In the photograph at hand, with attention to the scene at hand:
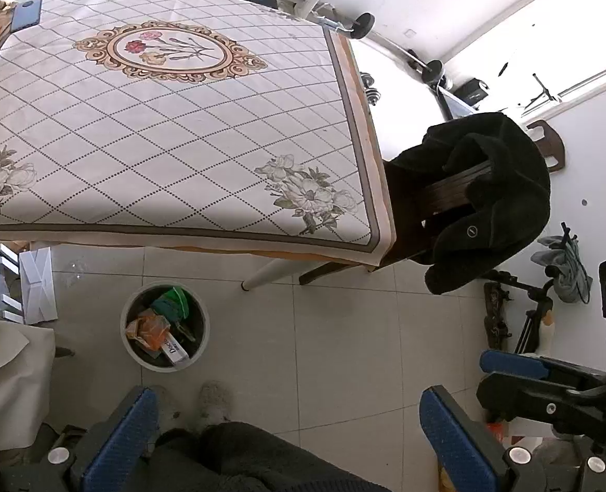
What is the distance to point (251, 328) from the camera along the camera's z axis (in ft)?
3.814

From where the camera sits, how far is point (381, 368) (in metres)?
1.393

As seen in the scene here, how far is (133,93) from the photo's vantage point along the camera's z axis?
45.1cm

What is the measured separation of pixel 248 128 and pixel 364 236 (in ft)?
0.938

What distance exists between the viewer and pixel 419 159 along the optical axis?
1156 mm

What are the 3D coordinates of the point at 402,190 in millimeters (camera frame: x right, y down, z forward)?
(393, -227, 1229)

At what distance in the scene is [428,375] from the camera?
153.2 centimetres

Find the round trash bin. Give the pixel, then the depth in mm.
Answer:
(165,325), 799 mm

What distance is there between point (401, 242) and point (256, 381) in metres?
0.746

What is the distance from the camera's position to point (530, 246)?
1.765 meters

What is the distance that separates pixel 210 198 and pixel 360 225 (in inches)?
10.86

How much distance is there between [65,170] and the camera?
36.0cm

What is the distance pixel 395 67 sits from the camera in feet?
8.458

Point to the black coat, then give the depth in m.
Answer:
(487, 202), 0.975 m

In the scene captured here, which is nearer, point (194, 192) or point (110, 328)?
point (194, 192)

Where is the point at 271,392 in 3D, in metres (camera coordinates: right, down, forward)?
(-0.116, 0.549, 1.113)

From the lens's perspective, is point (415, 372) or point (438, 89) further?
point (438, 89)

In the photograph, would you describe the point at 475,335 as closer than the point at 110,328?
No

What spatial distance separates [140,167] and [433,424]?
0.469 meters
